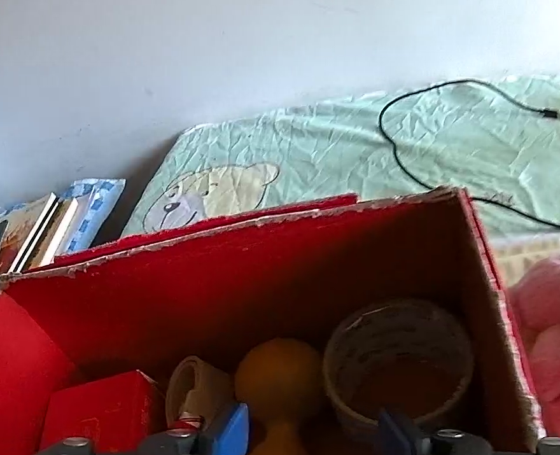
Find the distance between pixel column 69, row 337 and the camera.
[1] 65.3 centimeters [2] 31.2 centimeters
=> [2]
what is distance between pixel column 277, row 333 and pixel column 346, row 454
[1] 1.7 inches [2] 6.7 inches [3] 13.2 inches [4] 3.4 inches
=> [4]
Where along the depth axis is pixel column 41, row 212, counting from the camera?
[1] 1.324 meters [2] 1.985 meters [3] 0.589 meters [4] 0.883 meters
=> [3]
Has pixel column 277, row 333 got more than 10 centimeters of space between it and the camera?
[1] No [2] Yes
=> [2]
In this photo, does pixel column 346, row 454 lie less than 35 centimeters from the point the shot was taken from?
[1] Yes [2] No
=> [1]
